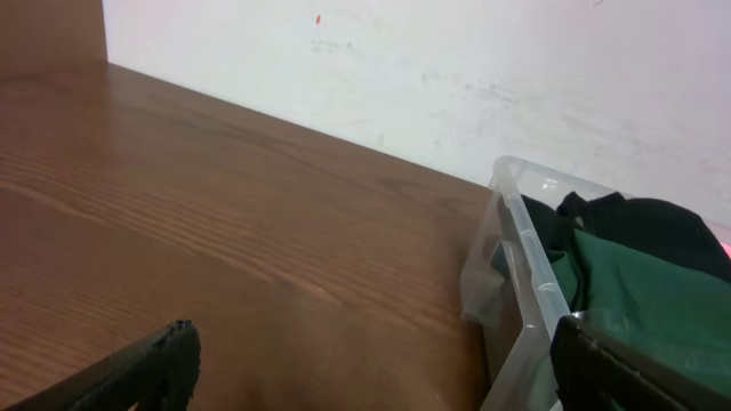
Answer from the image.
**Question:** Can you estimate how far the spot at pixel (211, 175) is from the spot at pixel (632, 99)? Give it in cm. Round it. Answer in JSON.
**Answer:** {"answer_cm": 57}

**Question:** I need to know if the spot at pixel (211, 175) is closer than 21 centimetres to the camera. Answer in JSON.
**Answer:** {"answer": false}

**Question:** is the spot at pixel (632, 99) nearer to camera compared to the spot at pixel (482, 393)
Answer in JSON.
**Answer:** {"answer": false}

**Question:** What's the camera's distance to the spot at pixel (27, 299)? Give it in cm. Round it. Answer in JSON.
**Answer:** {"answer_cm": 25}

